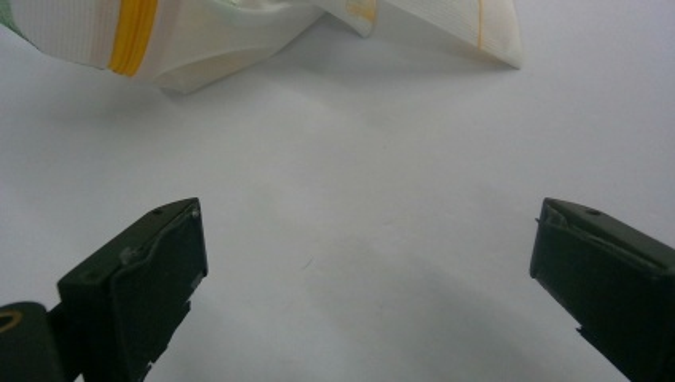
From the camera's viewpoint, the closer of the spot at pixel <75, 234> and the spot at pixel <59, 101> is the spot at pixel <75, 234>.
The range from the camera to the diaper at <198, 40> is 16.2 cm.
Measured in 3D, the distance from the spot at pixel <59, 101> to the diaper at <198, 40> is 9.7 cm.
The depth of the spot at pixel <672, 159> is 15.2 cm.
In this photo, of the spot at pixel <545, 35> and the spot at pixel <594, 116>, the more distant one is the spot at pixel <545, 35>.
Checking the spot at pixel <642, 139> against the spot at pixel <522, 21>, the farther from the camera turns out to be the spot at pixel <522, 21>.
The straight-line distance between the spot at pixel <545, 35> and the spot at pixel <522, 21> is 1.7 cm.
